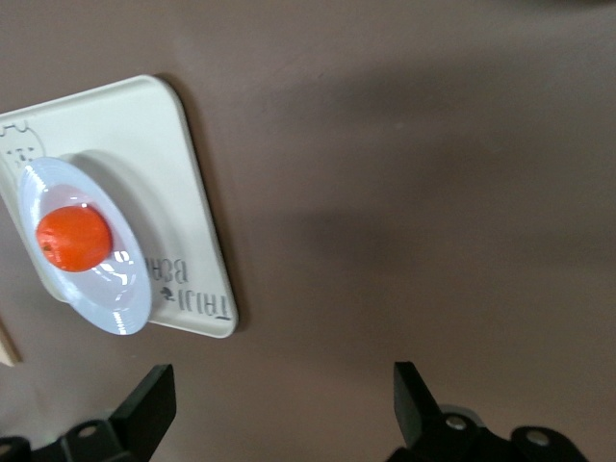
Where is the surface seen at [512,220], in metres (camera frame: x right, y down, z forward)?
(0.124, -0.007, 0.227)

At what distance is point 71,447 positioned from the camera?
96 mm

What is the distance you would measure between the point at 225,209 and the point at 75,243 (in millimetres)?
191

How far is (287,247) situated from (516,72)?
0.20 metres

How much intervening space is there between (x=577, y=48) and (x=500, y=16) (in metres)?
0.04

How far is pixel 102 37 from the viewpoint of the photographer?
33.2 cm

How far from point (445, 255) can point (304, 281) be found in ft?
0.41

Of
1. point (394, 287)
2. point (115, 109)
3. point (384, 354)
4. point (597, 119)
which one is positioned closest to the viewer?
point (597, 119)

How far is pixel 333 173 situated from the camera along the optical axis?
0.899 feet

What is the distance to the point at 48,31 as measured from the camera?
364mm

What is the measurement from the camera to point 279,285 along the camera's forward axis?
1.129 ft

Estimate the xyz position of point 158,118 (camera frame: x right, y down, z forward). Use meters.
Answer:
(-0.135, -0.101, 0.330)

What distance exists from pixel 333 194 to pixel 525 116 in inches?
5.19

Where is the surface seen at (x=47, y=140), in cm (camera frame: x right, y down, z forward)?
(-30.7, -10.8, 43.1)

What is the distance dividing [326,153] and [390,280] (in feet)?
0.35

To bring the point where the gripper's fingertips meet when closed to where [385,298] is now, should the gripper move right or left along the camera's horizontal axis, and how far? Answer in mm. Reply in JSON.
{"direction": "right", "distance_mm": 70}

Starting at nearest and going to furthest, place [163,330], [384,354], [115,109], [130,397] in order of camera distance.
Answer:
1. [130,397]
2. [384,354]
3. [115,109]
4. [163,330]

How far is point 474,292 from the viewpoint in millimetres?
257

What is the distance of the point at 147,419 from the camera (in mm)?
123

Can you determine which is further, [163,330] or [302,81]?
[163,330]

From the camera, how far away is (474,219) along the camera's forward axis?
23.8 cm

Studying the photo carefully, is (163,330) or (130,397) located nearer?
(130,397)

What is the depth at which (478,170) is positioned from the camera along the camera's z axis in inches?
8.89

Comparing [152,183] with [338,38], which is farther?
[152,183]

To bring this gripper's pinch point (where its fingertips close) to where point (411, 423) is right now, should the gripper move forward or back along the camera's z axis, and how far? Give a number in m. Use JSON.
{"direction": "back", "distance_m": 0.041}

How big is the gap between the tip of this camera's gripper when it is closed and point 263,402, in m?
0.30

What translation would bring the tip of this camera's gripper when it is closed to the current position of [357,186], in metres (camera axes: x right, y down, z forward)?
(0.045, -0.093, 0.104)
